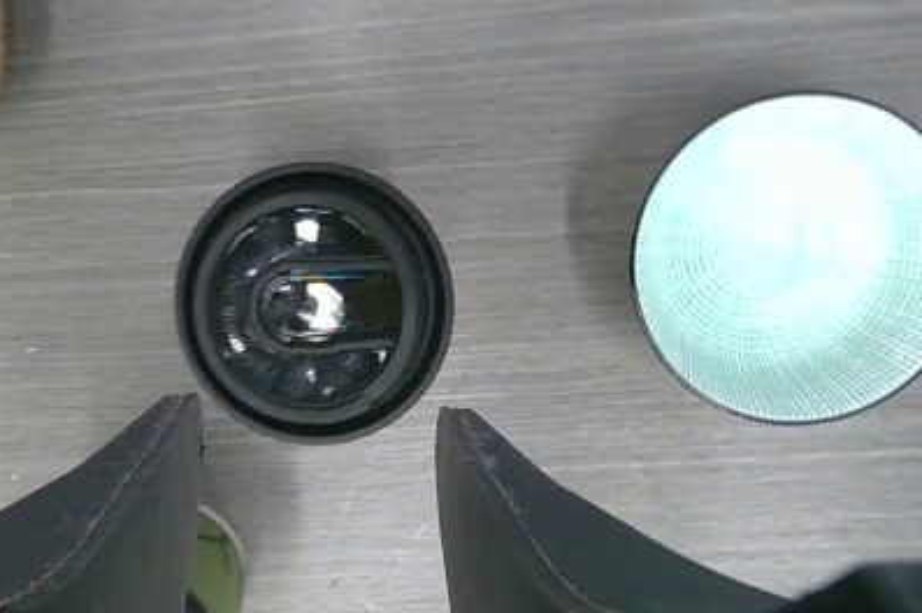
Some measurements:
Measure the gap from the fingertips to the black lid located at (314, 279). Looks like 0.129 m.
